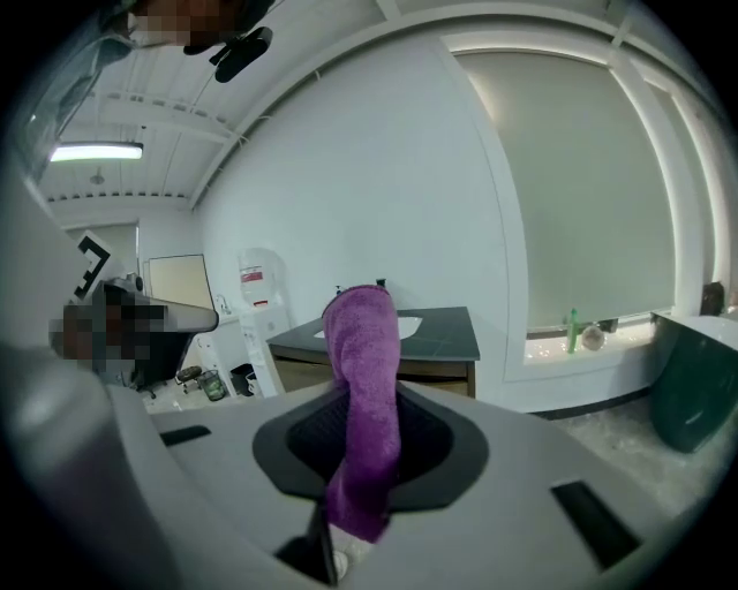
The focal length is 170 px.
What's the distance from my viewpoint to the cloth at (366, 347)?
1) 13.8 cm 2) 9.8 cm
2) 9.8 cm
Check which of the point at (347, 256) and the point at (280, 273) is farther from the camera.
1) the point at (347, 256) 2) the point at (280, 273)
2) the point at (280, 273)
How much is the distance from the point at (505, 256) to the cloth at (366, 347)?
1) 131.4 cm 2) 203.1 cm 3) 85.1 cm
3) 85.1 cm
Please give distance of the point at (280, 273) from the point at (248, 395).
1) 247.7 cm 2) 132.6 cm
2) 132.6 cm
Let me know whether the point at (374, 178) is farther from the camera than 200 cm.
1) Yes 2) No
2) No
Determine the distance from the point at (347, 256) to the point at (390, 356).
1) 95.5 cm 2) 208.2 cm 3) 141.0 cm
1) 95.5 cm
